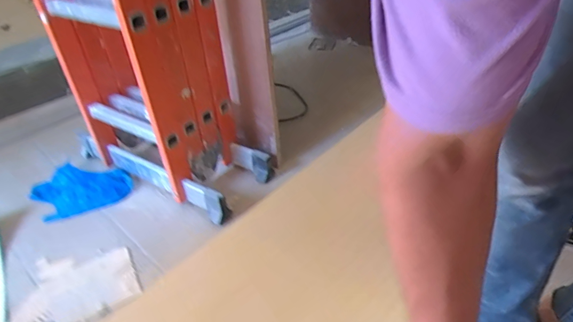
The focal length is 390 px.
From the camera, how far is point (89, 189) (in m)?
1.029

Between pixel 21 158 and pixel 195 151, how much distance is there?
28.45 inches

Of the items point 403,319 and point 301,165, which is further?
point 301,165

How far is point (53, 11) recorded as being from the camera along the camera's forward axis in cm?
82.5

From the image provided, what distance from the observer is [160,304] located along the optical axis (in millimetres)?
760

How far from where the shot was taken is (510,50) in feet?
0.713

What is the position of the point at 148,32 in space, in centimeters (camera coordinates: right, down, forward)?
(-27.0, -25.1, 76.8)

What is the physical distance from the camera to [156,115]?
2.759 ft

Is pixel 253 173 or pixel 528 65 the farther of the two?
pixel 253 173

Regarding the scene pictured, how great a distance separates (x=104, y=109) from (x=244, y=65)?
1.261ft

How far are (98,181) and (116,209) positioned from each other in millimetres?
97

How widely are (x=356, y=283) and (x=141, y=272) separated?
449 mm

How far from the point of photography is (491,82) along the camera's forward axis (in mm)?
231

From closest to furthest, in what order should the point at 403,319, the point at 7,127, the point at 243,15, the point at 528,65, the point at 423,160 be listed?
1. the point at 528,65
2. the point at 423,160
3. the point at 403,319
4. the point at 243,15
5. the point at 7,127

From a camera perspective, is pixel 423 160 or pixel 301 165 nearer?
pixel 423 160

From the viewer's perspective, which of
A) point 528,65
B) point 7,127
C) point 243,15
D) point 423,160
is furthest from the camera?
point 7,127

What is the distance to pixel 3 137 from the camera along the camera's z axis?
127.7 cm

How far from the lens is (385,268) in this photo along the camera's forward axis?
2.574ft

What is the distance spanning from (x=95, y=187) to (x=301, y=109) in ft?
2.238

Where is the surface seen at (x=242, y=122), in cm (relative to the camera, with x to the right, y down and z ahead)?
(-12.9, -11.2, 115.6)

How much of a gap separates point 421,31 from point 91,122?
0.991 m

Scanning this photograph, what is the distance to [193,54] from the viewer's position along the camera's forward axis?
2.970ft

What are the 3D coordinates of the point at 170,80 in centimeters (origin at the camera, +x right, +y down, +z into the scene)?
(-26.0, -18.0, 88.1)
